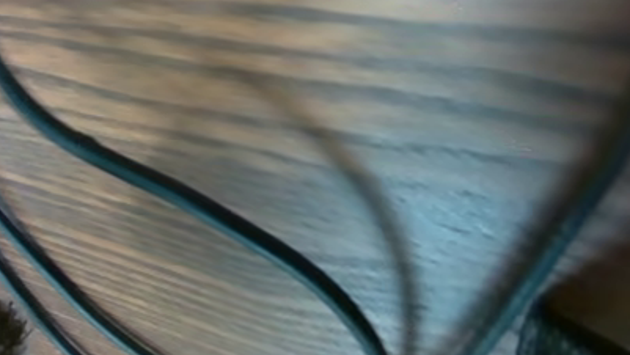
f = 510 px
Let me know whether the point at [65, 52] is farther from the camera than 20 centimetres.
No
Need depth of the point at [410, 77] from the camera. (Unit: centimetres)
8.3 centimetres
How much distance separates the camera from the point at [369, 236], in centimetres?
10.4 centimetres
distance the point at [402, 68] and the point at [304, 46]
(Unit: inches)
0.7 inches
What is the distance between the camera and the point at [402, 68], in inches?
3.2 inches
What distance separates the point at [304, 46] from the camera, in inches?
3.4 inches
